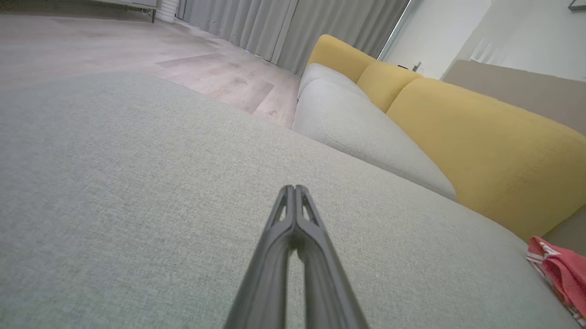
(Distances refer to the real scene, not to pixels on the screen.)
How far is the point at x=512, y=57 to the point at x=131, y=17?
They're about 3.225 metres apart.

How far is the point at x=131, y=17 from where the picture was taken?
Estimated at 2.097 metres.

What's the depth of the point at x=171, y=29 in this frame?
Close to 2.420 metres.

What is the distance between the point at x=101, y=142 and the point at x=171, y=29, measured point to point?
Somewhere around 2.961 metres.

